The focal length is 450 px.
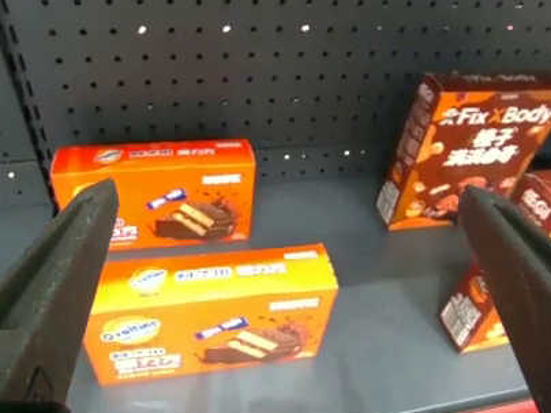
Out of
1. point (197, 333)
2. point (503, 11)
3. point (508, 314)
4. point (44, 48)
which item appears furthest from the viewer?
point (503, 11)

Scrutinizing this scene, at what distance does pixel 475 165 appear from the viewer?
46.9 cm

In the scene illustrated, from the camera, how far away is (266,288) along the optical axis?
0.305 metres

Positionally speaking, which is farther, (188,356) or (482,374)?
(482,374)

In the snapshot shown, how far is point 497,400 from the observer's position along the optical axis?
1.243 feet

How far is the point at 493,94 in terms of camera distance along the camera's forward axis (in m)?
0.413

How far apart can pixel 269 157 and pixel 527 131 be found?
26.9cm

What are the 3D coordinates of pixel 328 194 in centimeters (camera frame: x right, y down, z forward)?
(6.2, -1.4, 53.9)

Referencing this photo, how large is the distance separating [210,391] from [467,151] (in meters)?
0.329

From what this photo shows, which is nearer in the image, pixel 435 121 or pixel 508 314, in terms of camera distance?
pixel 508 314

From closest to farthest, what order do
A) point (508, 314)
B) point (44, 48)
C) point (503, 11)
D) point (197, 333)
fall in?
point (508, 314) → point (197, 333) → point (44, 48) → point (503, 11)

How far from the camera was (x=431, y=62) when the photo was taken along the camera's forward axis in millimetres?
481

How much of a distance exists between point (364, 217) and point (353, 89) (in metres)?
0.143

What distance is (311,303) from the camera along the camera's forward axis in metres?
0.320

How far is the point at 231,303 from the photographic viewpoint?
303 mm

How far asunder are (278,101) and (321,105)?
0.048 m

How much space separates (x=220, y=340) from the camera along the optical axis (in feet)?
1.095

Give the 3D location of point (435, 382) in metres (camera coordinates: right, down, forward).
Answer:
(0.135, 0.149, 0.381)

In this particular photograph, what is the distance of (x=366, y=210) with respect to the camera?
52.6cm

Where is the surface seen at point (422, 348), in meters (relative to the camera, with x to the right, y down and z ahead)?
(0.131, 0.127, 0.404)

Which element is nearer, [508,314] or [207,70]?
[508,314]

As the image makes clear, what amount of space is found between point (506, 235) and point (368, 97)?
414 mm

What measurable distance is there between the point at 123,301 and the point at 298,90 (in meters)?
0.283
